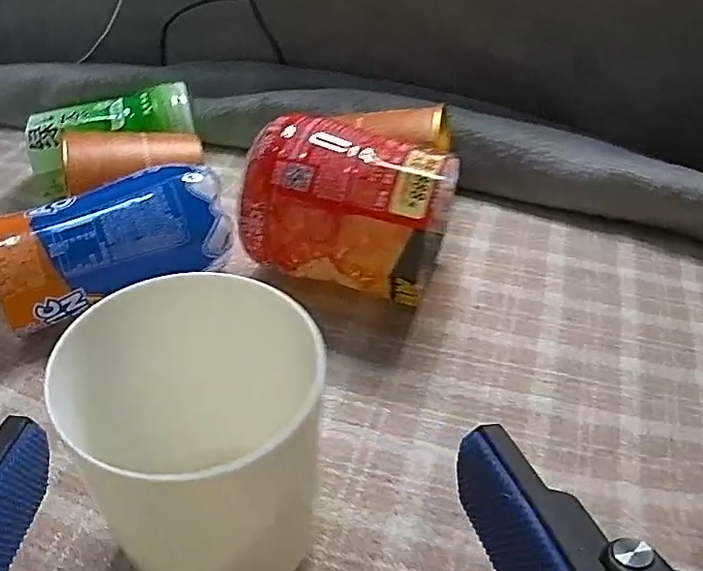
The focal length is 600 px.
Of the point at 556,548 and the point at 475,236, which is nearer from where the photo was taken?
the point at 556,548

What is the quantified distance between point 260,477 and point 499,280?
230 mm

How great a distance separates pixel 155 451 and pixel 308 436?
76 mm

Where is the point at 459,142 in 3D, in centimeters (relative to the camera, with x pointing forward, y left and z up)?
(38.3, -7.3, 9.3)

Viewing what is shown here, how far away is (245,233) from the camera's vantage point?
28.9 centimetres

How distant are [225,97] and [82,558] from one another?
344 mm

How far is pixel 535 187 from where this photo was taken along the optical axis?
376 millimetres

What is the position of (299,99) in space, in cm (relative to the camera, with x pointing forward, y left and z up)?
(40.9, 3.5, 13.2)

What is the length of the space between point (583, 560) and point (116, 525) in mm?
123

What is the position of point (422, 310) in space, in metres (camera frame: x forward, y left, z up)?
(0.311, -0.037, -0.013)

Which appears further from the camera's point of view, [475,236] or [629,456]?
[475,236]

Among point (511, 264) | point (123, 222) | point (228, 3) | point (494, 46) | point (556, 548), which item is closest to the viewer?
point (556, 548)

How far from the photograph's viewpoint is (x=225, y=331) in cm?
18.3

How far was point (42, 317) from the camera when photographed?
263 millimetres

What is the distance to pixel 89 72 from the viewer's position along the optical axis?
450 millimetres

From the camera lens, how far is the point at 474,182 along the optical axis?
0.391 m

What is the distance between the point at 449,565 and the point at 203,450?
10.1cm

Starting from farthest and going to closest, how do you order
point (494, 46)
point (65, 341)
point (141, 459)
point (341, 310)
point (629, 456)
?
point (494, 46), point (341, 310), point (629, 456), point (141, 459), point (65, 341)

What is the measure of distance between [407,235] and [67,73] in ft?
1.195

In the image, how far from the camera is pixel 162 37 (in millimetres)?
455

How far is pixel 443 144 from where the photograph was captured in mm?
352

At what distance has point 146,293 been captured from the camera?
17.2 centimetres

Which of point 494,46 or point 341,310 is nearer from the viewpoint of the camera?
point 341,310
